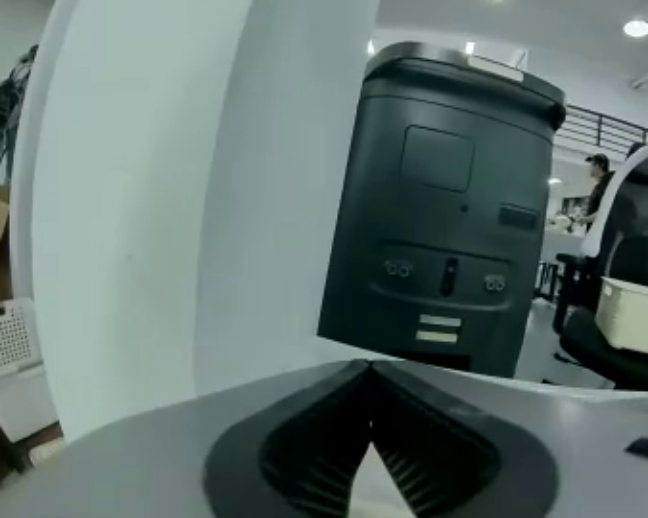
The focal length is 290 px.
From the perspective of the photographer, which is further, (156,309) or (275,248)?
(275,248)

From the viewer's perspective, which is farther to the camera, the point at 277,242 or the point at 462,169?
the point at 462,169

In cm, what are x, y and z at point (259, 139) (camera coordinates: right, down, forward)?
(-3.8, -6.7, 15.5)

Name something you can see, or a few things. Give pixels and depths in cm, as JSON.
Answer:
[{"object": "tall black bin", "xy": [453, 219], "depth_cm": 56.3}]

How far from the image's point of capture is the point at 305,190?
0.783 ft

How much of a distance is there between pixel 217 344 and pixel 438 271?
514 millimetres

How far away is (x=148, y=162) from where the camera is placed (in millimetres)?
137

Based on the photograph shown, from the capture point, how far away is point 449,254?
57.7 centimetres

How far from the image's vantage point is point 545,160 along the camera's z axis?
535 mm

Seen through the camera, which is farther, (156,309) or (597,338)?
(597,338)

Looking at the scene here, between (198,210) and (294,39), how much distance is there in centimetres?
11.9

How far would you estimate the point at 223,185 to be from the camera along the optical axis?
0.138m

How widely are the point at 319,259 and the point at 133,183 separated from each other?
21.2 cm

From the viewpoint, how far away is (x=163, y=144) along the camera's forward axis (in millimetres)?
132

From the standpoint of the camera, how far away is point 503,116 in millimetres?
507

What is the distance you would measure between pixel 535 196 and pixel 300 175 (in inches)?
23.90

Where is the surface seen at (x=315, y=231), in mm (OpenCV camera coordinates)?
(-9, -27, 287)

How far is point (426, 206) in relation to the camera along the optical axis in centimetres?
56.6
